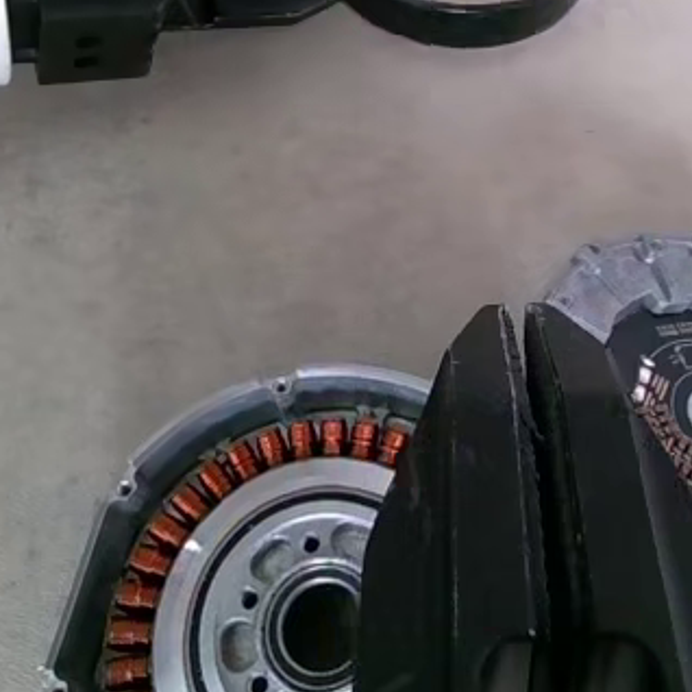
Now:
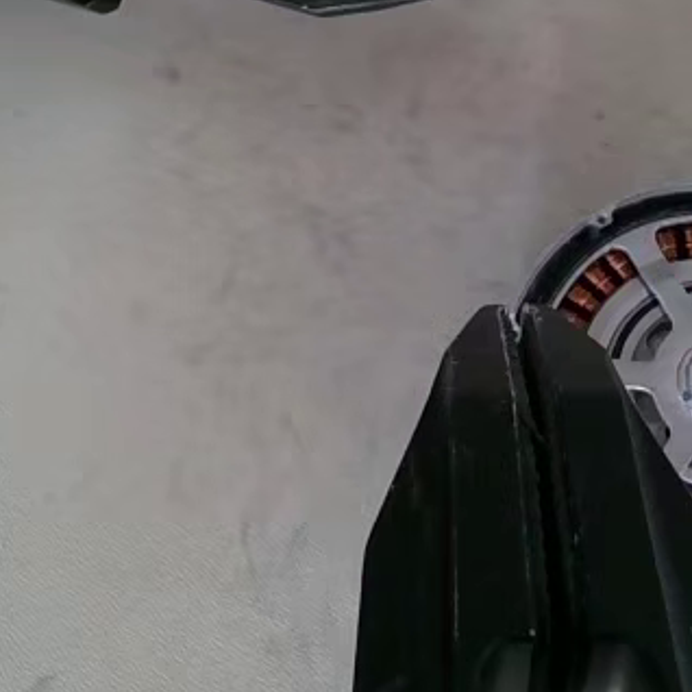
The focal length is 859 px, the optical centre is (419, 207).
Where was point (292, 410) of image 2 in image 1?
out of view
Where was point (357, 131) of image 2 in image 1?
out of view
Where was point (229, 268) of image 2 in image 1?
out of view
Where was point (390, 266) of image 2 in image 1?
[27, 358]
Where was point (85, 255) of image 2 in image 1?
out of view
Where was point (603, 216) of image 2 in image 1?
moved
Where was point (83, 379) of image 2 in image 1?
out of view
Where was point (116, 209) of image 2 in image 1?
out of view
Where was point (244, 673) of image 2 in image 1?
out of view
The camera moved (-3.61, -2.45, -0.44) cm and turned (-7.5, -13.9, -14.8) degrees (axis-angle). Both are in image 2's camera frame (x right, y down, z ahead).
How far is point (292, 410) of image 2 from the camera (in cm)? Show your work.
Match in image 1: out of view, so can't triangulate
Depth by eye: about 20.3 cm
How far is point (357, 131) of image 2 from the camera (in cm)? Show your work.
Match in image 1: out of view, so can't triangulate
Depth by eye: about 23.6 cm
